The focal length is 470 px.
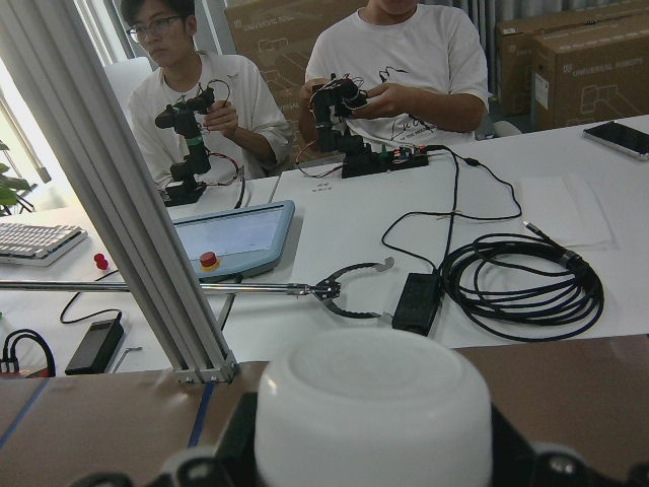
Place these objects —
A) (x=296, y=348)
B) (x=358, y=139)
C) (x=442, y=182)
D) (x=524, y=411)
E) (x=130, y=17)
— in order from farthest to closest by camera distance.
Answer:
(x=130, y=17), (x=358, y=139), (x=442, y=182), (x=524, y=411), (x=296, y=348)

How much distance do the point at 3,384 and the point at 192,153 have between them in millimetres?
643

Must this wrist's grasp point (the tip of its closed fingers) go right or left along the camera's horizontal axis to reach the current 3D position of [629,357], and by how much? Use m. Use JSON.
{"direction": "right", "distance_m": 0.289}

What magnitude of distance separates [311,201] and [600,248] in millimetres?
558

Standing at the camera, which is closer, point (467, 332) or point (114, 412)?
point (114, 412)

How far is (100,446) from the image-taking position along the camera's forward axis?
0.512 m

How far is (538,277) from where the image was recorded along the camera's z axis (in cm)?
68.5

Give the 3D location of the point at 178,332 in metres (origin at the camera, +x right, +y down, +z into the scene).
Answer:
(-0.158, 0.095, 0.504)

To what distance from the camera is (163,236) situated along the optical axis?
436 mm

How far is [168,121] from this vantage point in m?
1.093

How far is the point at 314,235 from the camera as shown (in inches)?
35.91

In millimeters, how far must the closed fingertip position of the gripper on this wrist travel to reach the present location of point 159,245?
328

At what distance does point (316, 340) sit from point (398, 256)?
68.5cm

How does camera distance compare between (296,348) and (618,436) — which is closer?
(296,348)

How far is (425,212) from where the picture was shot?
2.950 feet

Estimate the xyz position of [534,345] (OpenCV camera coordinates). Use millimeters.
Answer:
(222, 109, 502)

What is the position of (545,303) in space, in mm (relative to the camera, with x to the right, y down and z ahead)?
(294, 81, 634)

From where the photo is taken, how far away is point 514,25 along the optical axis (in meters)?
2.844

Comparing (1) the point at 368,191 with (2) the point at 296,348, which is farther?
(1) the point at 368,191

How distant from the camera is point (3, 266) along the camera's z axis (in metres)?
1.071

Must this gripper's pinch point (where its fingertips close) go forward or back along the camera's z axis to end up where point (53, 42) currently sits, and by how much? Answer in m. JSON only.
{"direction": "forward", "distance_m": 0.181}

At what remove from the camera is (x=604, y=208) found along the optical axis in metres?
0.792

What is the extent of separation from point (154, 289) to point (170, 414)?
0.155 metres

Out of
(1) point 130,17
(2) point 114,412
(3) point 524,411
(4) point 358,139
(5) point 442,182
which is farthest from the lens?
(1) point 130,17

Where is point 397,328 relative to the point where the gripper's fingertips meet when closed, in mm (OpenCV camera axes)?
(83, 57, 477)

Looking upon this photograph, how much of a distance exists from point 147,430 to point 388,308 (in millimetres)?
361

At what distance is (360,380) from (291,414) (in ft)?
0.059
